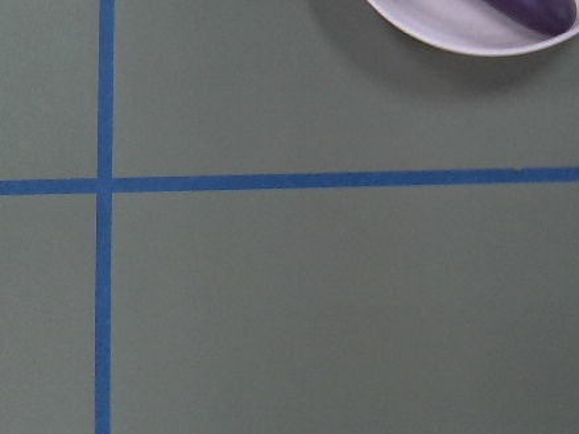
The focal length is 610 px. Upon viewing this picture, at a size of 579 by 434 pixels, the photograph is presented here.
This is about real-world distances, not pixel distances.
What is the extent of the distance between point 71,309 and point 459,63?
11.56 inches

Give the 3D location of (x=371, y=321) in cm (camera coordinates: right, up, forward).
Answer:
(5.1, -6.5, 38.0)

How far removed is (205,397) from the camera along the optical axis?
0.385 meters

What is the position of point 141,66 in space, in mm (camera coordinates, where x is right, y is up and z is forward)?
(-96, 98, 409)

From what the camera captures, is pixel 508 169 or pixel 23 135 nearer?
pixel 508 169

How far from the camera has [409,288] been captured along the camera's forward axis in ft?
1.246

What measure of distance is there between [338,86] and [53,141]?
0.189 metres

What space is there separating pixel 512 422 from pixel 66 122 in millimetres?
342

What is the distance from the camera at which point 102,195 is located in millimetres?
403

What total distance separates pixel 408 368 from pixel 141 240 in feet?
0.616

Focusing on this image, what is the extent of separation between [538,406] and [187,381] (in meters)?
0.219

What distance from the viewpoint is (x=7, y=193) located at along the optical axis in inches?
16.09

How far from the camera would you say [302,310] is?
384 mm

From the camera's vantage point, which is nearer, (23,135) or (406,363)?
(406,363)

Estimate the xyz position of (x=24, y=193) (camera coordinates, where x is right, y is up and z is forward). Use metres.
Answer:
(-0.172, 0.015, 0.408)

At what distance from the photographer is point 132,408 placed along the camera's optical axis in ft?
1.273

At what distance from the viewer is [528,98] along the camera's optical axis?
1.263 feet

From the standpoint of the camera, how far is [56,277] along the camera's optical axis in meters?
0.400

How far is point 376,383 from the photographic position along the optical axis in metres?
0.376

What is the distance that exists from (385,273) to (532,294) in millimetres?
92

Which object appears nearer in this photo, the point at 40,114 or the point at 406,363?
the point at 406,363
